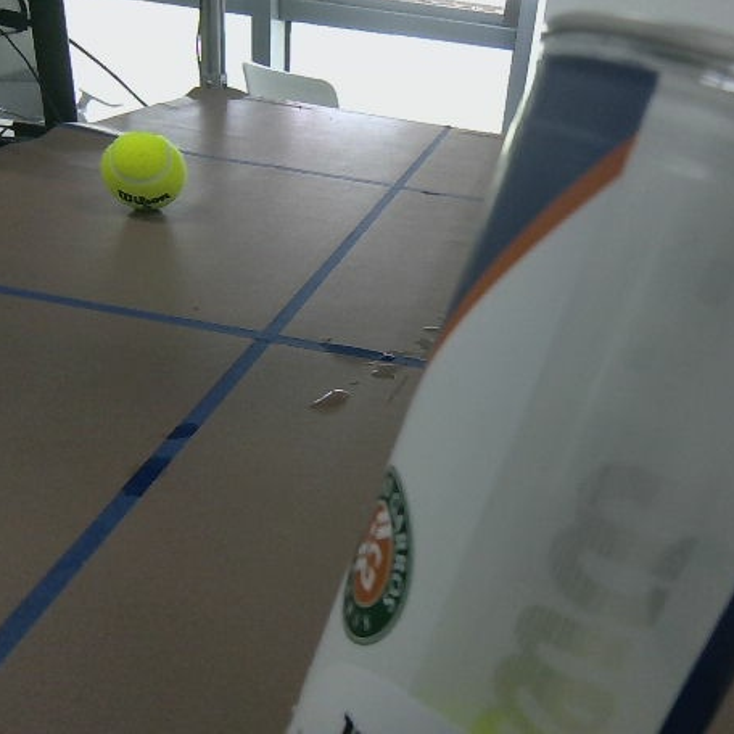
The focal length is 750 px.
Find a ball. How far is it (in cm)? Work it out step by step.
Position in the image: (142, 163)
Edges: (102, 171), (185, 171)
Apparent size = 185 - 102 = 83 px
Real size ≈ 6.7 cm
Depth = focal length × real size / apparent size = 750 × 6.7 / 83 = 60.5 cm
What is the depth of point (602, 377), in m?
0.11
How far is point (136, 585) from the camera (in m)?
0.29
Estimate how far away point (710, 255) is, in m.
0.10
